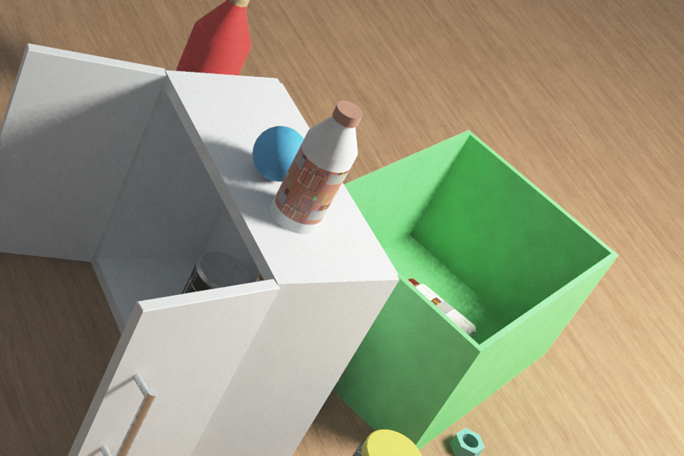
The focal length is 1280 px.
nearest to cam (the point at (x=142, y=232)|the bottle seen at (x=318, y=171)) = The bottle seen at (x=318, y=171)
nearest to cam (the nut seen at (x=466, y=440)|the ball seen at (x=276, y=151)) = The ball
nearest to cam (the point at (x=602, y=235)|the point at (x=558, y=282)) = The point at (x=558, y=282)
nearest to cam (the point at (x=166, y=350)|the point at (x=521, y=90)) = The point at (x=166, y=350)
